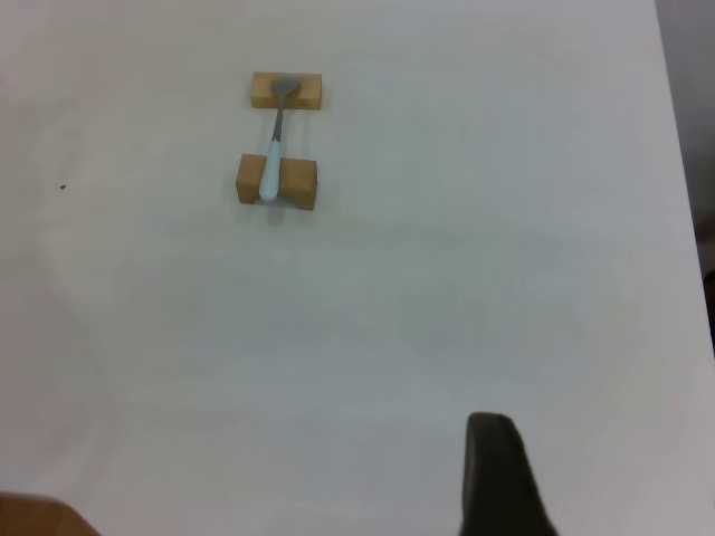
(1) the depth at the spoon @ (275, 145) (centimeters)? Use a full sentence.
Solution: Seen from the camera, the spoon @ (275, 145) lies at a depth of 51.8 cm.
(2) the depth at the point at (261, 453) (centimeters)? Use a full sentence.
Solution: Seen from the camera, the point at (261, 453) lies at a depth of 44.7 cm.
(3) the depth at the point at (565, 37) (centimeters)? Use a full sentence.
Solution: Seen from the camera, the point at (565, 37) lies at a depth of 62.3 cm.
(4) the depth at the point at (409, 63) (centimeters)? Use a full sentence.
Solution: Seen from the camera, the point at (409, 63) lies at a depth of 60.5 cm.
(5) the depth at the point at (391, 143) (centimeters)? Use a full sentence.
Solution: Seen from the camera, the point at (391, 143) lies at a depth of 56.4 cm.
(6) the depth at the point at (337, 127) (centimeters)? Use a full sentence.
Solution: Seen from the camera, the point at (337, 127) lies at a depth of 57.0 cm.
